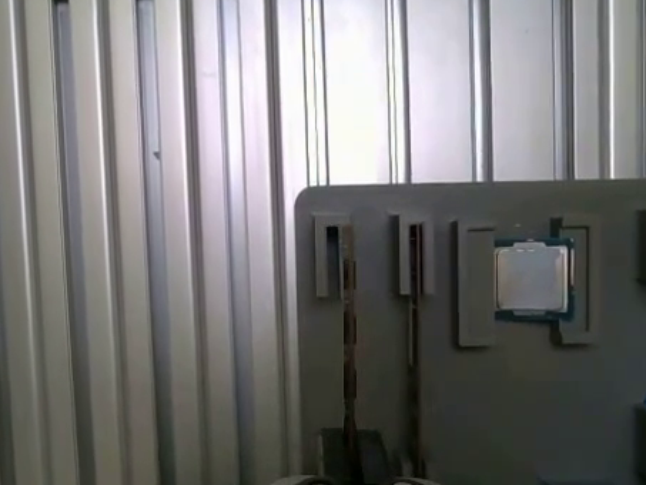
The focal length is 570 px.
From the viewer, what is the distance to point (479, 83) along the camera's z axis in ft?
0.887

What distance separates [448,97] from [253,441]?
0.189 meters

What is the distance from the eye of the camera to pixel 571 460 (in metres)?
0.266

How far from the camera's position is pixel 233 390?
26.7 cm

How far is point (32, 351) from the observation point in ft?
0.869

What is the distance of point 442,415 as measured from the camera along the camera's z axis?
10.39 inches

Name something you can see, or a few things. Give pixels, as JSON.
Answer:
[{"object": "ram", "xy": [350, 331]}]

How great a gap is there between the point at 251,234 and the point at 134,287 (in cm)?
6.1

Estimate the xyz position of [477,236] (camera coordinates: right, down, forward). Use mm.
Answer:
(69, -3, 256)

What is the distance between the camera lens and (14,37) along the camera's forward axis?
26.6 centimetres

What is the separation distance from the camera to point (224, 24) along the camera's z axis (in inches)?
10.58

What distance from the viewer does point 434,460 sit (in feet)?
0.864

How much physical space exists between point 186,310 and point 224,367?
33 mm

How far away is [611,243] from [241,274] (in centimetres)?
17.3

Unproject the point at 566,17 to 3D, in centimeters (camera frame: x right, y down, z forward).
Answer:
(11.5, -10.5, 27.2)
